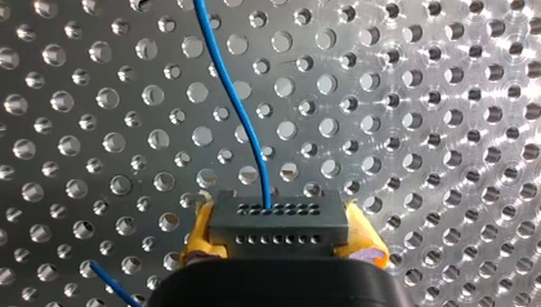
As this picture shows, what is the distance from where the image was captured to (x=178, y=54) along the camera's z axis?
175mm

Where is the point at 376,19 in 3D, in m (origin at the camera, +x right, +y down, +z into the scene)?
(0.048, -0.061, 0.179)

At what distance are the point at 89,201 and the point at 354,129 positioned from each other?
0.427ft

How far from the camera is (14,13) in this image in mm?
168

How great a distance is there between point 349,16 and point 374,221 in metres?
0.10

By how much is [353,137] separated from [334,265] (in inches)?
4.45

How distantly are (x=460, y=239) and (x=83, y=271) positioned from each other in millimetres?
189

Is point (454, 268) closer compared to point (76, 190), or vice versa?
point (76, 190)

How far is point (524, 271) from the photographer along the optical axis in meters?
0.20

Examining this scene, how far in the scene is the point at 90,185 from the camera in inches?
7.15

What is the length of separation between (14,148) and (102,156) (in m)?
0.04

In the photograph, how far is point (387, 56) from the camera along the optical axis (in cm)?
18.2

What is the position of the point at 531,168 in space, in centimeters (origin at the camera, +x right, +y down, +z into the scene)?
(13.1, 0.8, 19.5)

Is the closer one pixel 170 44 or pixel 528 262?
pixel 170 44

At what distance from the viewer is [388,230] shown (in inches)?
7.69

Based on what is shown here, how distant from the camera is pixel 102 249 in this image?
0.19 meters

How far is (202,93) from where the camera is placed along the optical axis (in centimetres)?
17.9

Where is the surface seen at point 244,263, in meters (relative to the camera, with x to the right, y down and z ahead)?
(-0.006, 0.024, 0.082)

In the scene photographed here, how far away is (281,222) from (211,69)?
9.0 cm

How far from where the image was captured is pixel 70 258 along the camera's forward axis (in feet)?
0.61
